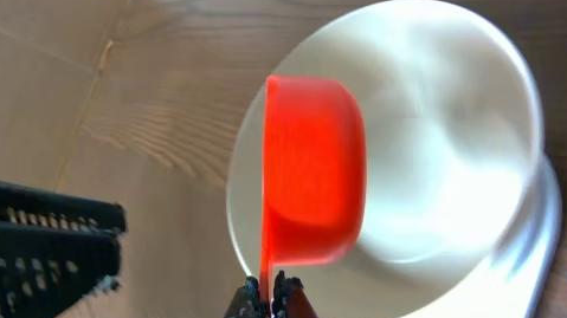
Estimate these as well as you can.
What would you say the width of the scoop at (x=315, y=148) is?
A. 1.4 cm
B. 0.7 cm
C. 5.1 cm
D. 2.6 cm
D
what length is the scoop at (x=315, y=148)
A. 5.2 cm
B. 11.2 cm
A
please estimate depth for the scoop at (x=315, y=148)
A. 21.1 cm
B. 9.9 cm
B
